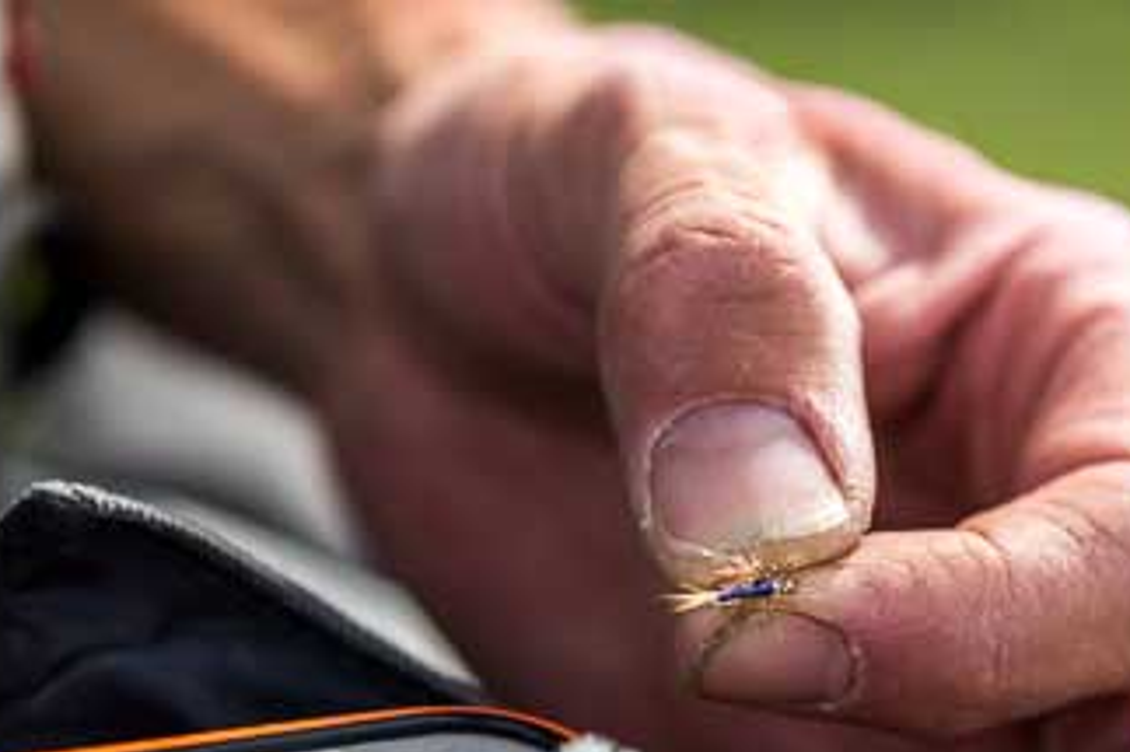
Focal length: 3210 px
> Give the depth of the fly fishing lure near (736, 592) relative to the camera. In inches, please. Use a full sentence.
Seen from the camera, the fly fishing lure near (736, 592) lies at a depth of 10.8 in.
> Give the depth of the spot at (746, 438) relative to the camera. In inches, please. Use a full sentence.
Seen from the camera, the spot at (746, 438) lies at a depth of 11.2 in.
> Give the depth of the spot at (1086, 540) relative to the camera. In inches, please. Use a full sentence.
Seen from the camera, the spot at (1086, 540) lies at a depth of 11.6 in.
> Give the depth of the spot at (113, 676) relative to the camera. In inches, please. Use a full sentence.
Seen from the camera, the spot at (113, 676) lies at a depth of 10.5 in.
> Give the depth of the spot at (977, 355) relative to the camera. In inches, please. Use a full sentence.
Seen from the camera, the spot at (977, 355) lies at a depth of 13.8 in.
